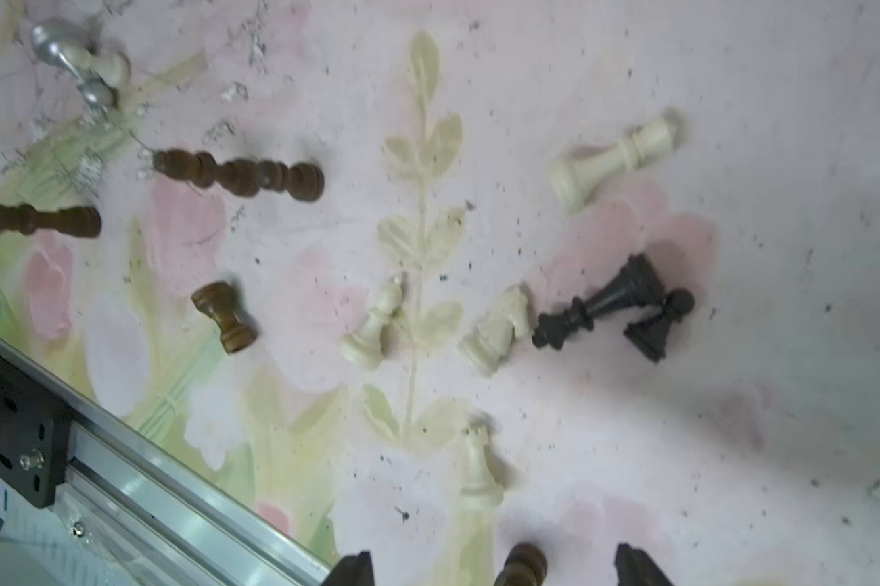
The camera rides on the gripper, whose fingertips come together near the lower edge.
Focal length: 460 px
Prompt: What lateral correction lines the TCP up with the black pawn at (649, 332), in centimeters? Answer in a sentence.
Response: Centering the tool tip on the black pawn at (649, 332) calls for a sideways translation of 5.2 centimeters right.

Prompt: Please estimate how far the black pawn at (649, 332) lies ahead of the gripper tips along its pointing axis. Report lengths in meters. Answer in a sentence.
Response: For the fingertips to be even with the black pawn at (649, 332), the arm must advance 0.069 meters.

